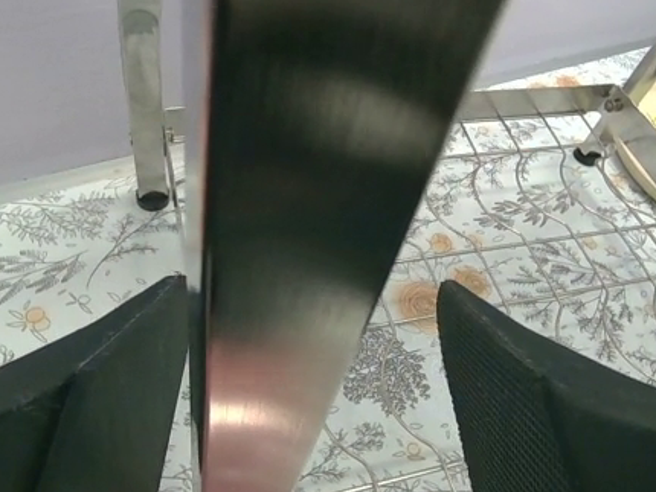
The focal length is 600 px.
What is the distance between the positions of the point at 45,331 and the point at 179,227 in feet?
0.36

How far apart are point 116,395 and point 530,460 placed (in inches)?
2.53

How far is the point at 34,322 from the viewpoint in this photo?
359mm

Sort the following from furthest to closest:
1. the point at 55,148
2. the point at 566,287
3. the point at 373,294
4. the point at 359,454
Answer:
1. the point at 566,287
2. the point at 55,148
3. the point at 359,454
4. the point at 373,294

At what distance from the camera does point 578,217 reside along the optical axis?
19.47 inches

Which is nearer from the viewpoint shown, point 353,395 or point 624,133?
point 353,395

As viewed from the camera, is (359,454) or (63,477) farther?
(359,454)

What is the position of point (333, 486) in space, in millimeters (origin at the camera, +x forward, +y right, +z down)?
(336, 3, 133)

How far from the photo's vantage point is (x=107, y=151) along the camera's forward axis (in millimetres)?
442

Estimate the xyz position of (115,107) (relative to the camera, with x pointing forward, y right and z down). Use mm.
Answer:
(423, -153, -100)

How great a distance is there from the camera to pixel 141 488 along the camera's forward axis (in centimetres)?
11.2

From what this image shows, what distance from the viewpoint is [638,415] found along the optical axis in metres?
0.07

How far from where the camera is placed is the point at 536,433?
82 mm

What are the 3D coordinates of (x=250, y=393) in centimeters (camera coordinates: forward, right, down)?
(7.7, -1.0, 1.9)

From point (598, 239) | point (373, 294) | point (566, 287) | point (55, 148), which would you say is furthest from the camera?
point (598, 239)

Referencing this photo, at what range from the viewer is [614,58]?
64.9 cm

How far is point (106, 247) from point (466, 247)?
0.26 m

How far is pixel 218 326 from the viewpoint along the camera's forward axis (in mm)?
63

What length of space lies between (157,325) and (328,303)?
69 millimetres

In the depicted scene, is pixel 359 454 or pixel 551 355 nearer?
pixel 551 355

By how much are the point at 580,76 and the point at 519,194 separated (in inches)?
8.18

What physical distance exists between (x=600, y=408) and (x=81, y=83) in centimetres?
40.2

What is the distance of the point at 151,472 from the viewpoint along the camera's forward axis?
11.8 cm
